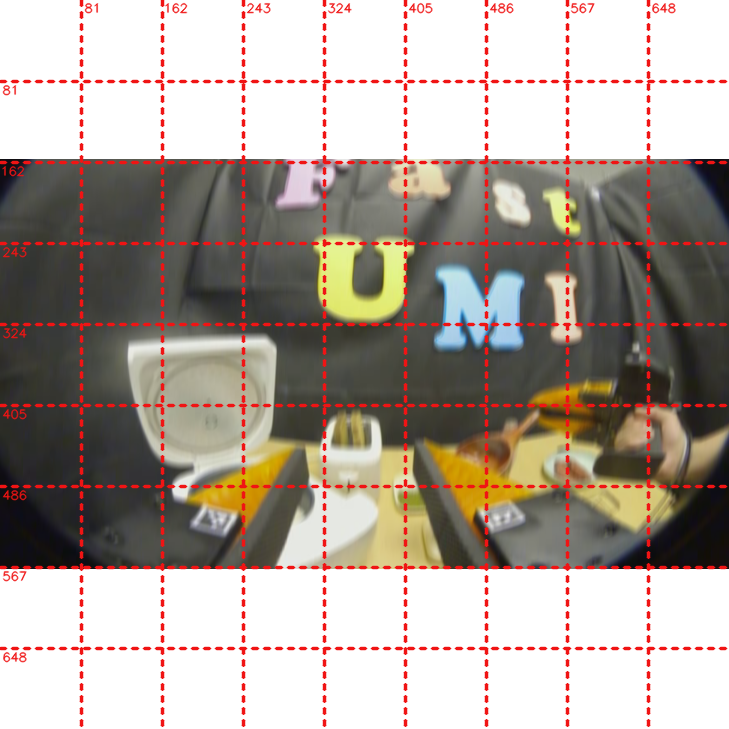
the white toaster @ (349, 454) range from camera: 54 cm
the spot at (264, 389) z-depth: 46 cm
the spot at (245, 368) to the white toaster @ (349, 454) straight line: 30 cm
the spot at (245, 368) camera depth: 41 cm
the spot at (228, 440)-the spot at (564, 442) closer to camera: the spot at (228, 440)
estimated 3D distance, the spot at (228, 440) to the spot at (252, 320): 58 cm
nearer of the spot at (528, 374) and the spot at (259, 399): the spot at (259, 399)
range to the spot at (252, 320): 87 cm
